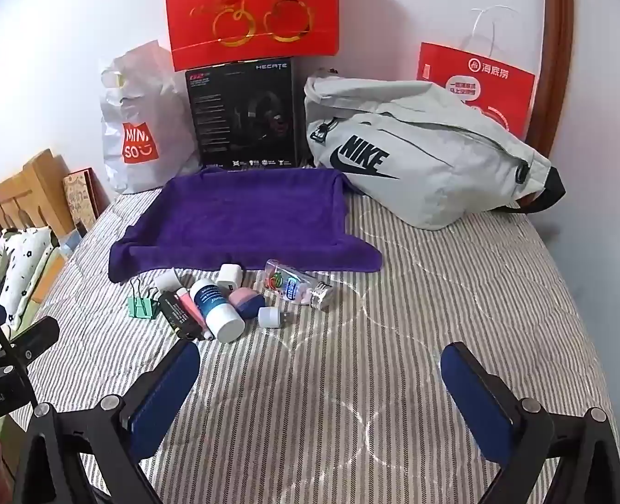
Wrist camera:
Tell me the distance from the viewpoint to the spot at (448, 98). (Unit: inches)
13.1 inches
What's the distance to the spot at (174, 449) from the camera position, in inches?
7.9 inches
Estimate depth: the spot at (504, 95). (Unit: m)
0.381 metres
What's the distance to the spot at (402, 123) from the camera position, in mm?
380 millimetres
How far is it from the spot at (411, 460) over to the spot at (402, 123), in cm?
42.6 centimetres
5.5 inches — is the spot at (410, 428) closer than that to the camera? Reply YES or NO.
NO
